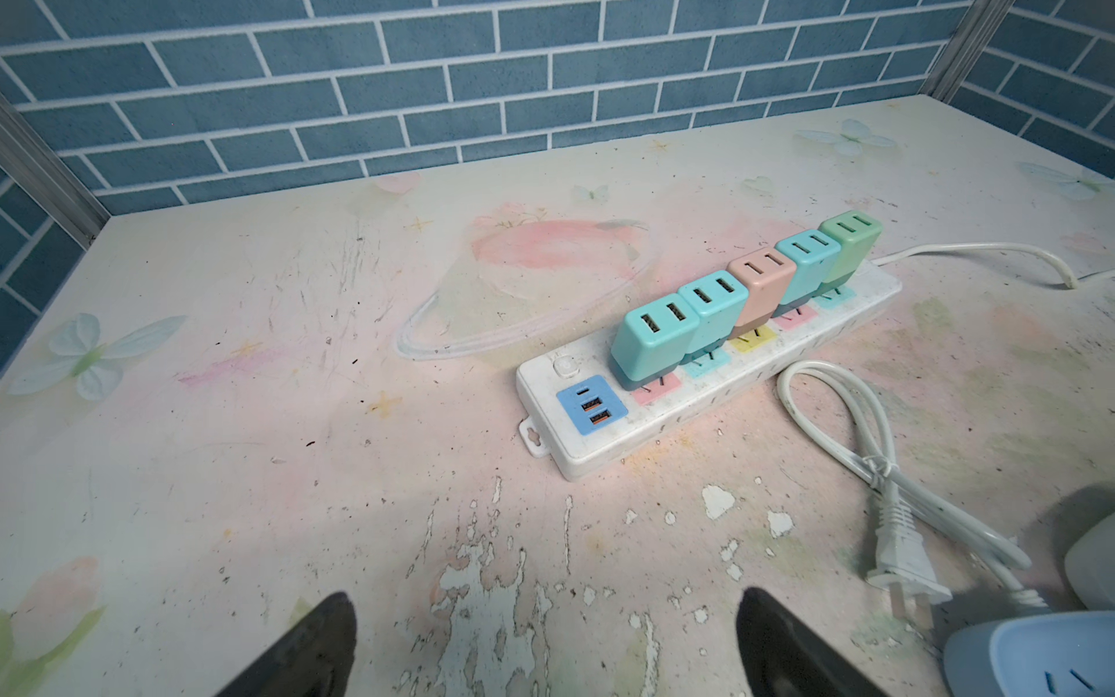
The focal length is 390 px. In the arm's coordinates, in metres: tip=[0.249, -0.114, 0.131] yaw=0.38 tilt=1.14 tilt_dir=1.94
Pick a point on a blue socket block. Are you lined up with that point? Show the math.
Blue socket block: pixel (594, 408)
Going straight down, the gripper lands at: (537, 664)
Offset right in the image ≈ 0.036 m
Offset up in the image ≈ 0.121 m
Image right, in the arm's axes = (cos(yaw), sin(yaw)) = (cos(0.38), sin(0.38)) = (0.929, 0.371)
Image up, in the arm's axes = (-sin(yaw), cos(yaw)) = (-0.371, 0.929)
Move = offset right · image right + offset up · image up = 0.036 · (0.929, 0.371) + 0.121 · (-0.371, 0.929) = (-0.011, 0.126) m
Target = tip + move = (0.249, -0.114) + (-0.011, 0.126) = (0.238, 0.012) m
Distance to move = √((-0.011)² + 0.126²) = 0.126 m
Lined up (within 0.02 m)? 0.126 ≥ 0.02, so no
